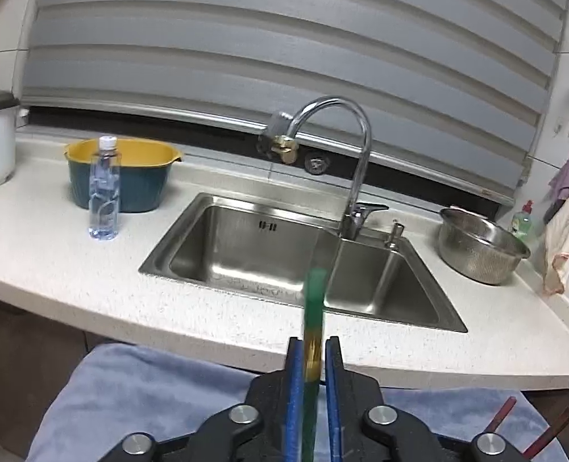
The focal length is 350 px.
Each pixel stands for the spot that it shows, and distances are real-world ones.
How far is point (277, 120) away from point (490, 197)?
73.7 centimetres

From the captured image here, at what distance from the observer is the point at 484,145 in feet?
3.022

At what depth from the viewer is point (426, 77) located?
0.857 meters

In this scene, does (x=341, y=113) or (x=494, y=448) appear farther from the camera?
(x=341, y=113)

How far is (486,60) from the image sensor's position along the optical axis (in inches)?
32.33

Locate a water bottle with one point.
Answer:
[104,192]

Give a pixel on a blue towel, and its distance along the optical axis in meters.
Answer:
[115,410], 0.335 meters

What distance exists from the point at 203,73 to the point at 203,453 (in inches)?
37.54

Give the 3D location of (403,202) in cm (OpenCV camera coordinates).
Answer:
(36.1, -9.2, 101.9)

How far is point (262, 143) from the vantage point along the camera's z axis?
69.4 cm

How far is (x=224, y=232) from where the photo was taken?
2.934 ft

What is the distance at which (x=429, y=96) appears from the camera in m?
0.876

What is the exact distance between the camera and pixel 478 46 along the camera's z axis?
0.807 metres

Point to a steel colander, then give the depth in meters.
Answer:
[481,244], 0.733 meters

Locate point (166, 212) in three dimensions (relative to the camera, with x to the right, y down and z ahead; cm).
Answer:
(-25.9, -4.3, 73.7)

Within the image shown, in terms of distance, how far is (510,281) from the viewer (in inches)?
32.49

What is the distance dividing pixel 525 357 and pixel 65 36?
4.691 ft

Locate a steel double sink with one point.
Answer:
(433, 319)

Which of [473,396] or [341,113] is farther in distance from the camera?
[341,113]

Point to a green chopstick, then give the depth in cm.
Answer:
[315, 307], 10.8 cm

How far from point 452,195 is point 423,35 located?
0.506 m

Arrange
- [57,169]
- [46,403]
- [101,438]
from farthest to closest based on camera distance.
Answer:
1. [57,169]
2. [46,403]
3. [101,438]
